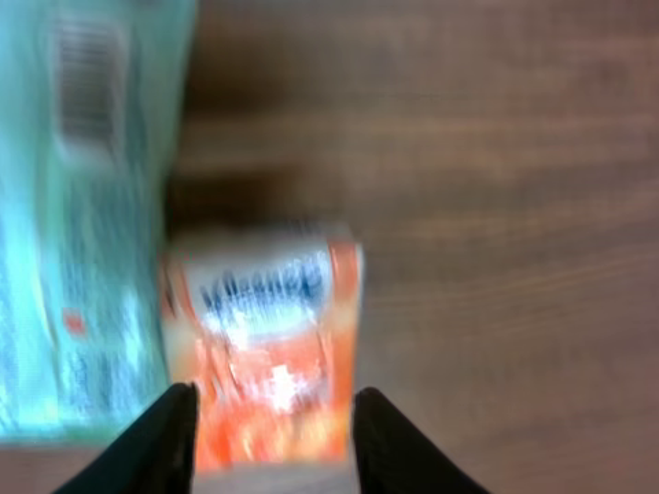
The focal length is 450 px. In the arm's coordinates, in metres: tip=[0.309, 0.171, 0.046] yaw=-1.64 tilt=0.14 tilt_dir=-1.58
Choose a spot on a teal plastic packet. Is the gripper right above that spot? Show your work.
Teal plastic packet: pixel (13, 95)
Spot straight below the gripper: (269, 360)
Error right in the picture ≈ -0.052 m
Error up in the picture ≈ 0.062 m
Picture right, in the arm's axes = (cos(yaw), sin(yaw)) = (cos(-1.64), sin(-1.64)) = (-0.069, -0.998)
Picture up, in the arm's axes = (-sin(yaw), cos(yaw)) = (0.998, -0.069)
Move = error right × picture right + error up × picture up = -0.052 × (-0.069, -0.998) + 0.062 × (0.998, -0.069) = (0.065, 0.048) m
Goal = tip + move = (0.309, 0.171) + (0.065, 0.048) = (0.374, 0.219) m
Distance to move = √(0.065² + 0.048²) = 0.081 m
Lined up (within 0.02 m)? 0.081 ≥ 0.02, so no
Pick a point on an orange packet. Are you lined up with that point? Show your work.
Orange packet: pixel (262, 288)
Spot straight below the gripper: (269, 360)
Error right in the picture ≈ -0.001 m
Error up in the picture ≈ 0.019 m
Picture right, in the arm's axes = (cos(yaw), sin(yaw)) = (cos(-1.64), sin(-1.64)) = (-0.069, -0.998)
Picture up, in the arm's axes = (-sin(yaw), cos(yaw)) = (0.998, -0.069)
Move = error right × picture right + error up × picture up = -0.001 × (-0.069, -0.998) + 0.019 × (0.998, -0.069) = (0.019, 0.000) m
Goal = tip + move = (0.309, 0.171) + (0.019, 0.000) = (0.328, 0.171) m
Distance to move = √(0.019² + 0.000²) = 0.019 m
Lined up (within 0.02 m)? 0.019 < 0.02, so yes
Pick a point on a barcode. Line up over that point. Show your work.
Barcode: pixel (88, 40)
Spot straight below the gripper: (269, 360)
Error right in the picture ≈ -0.036 m
Error up in the picture ≈ 0.072 m
Picture right, in the arm's axes = (cos(yaw), sin(yaw)) = (cos(-1.64), sin(-1.64)) = (-0.069, -0.998)
Picture up, in the arm's axes = (-sin(yaw), cos(yaw)) = (0.998, -0.069)
Move = error right × picture right + error up × picture up = -0.036 × (-0.069, -0.998) + 0.072 × (0.998, -0.069) = (0.074, 0.031) m
Goal = tip + move = (0.309, 0.171) + (0.074, 0.031) = (0.383, 0.202) m
Distance to move = √(0.074² + 0.031²) = 0.080 m
Already lined up (within 0.02 m)? 0.080 ≥ 0.02, so no
